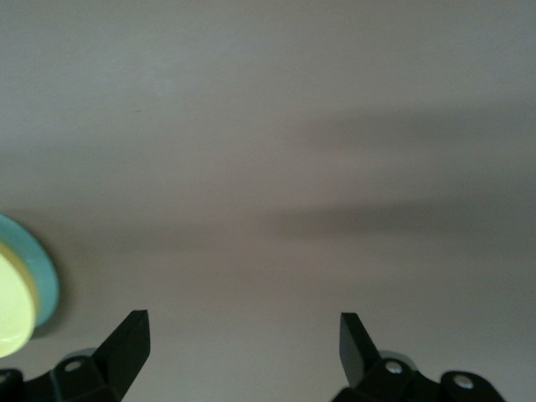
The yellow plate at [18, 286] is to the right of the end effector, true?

No

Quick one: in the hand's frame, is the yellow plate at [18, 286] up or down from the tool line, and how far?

Down: 5.8 centimetres

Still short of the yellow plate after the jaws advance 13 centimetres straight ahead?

Yes

